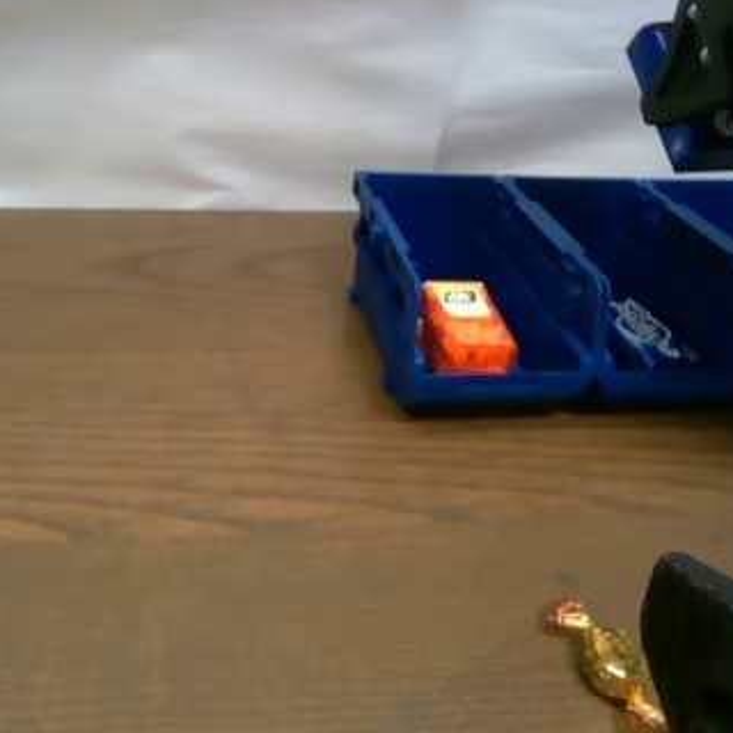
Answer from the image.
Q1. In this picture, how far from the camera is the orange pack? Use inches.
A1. 15.5

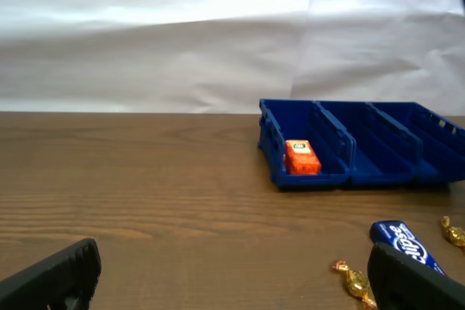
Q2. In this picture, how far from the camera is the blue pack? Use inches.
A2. 11.6

